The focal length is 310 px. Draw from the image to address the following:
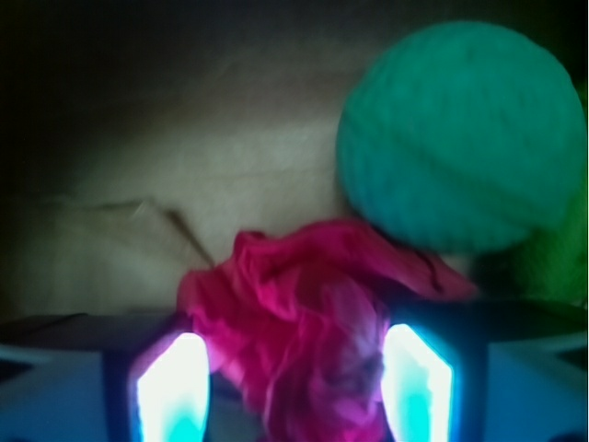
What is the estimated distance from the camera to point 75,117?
67 millimetres

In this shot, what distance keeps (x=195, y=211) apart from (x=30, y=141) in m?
0.046

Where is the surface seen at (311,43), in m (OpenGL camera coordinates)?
(0.006, 0.037, -0.061)

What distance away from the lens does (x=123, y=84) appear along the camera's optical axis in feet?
0.212

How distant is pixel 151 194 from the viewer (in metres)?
0.066

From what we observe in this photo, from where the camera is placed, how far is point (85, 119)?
0.220 feet

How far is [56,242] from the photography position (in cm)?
6.9

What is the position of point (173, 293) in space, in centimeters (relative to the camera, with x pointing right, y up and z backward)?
(-2.3, -1.5, -6.6)

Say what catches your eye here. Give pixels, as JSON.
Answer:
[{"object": "green ball", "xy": [460, 138]}]

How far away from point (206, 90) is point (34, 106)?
4.2cm

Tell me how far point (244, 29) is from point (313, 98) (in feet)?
0.068

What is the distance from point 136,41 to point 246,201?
1.64 inches

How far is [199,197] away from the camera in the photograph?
0.065m

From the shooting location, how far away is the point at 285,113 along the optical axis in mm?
62

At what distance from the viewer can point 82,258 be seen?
68mm
